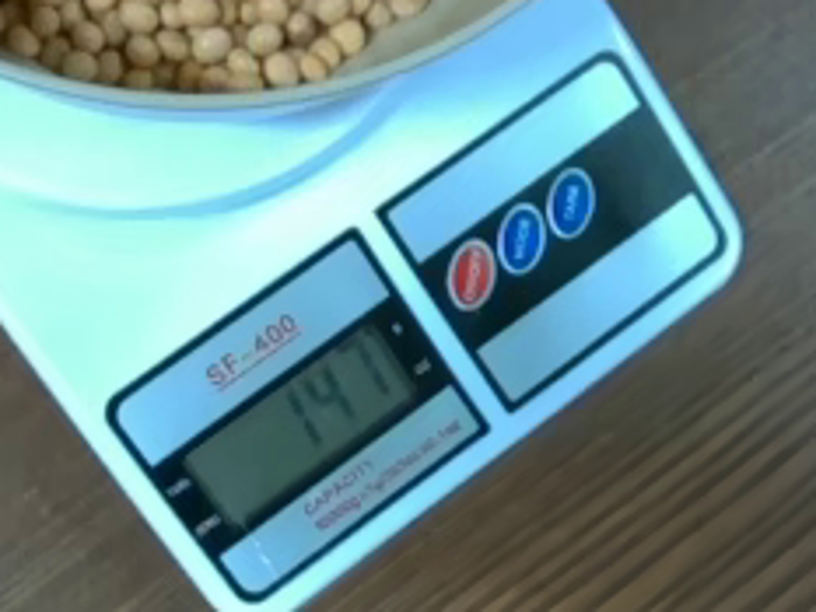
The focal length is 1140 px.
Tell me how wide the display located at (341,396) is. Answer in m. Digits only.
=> 0.020
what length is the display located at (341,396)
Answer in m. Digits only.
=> 0.051
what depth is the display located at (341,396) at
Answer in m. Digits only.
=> 0.252
